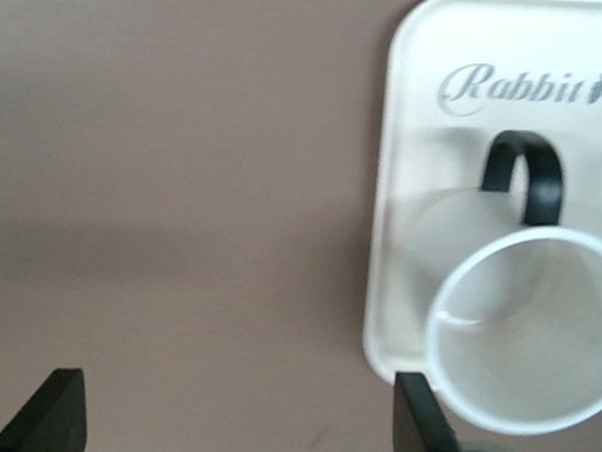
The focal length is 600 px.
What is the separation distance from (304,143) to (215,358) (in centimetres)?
13.9

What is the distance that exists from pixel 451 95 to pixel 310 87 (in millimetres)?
72

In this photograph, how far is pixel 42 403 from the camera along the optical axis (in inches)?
5.26

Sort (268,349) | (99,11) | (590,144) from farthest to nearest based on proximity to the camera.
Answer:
(268,349), (590,144), (99,11)

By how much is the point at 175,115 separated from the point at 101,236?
8.2 centimetres

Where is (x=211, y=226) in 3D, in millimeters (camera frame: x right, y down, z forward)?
(-50, 0, 333)

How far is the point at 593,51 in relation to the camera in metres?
0.302

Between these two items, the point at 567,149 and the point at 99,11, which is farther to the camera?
the point at 567,149

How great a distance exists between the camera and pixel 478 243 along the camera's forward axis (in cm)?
25.9

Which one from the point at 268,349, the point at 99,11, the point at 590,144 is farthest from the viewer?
the point at 268,349

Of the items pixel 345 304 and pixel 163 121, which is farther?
pixel 345 304

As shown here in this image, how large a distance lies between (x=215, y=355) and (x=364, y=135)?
15.5 cm

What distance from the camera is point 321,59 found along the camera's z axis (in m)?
0.304

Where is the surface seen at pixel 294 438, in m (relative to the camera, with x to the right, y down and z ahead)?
(-0.004, 0.130, 0.377)

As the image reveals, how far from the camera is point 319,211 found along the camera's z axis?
33.1 centimetres

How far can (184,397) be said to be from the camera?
367 mm

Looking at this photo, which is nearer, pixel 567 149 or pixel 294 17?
pixel 294 17

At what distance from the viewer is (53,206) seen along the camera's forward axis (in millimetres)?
327

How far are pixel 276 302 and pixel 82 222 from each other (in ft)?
0.387

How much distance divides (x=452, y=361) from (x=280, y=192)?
12.2cm

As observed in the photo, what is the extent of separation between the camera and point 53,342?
0.354 m

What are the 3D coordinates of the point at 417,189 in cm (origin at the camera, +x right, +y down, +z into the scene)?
(6.2, -2.0, 32.3)

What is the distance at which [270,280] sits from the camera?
343 mm
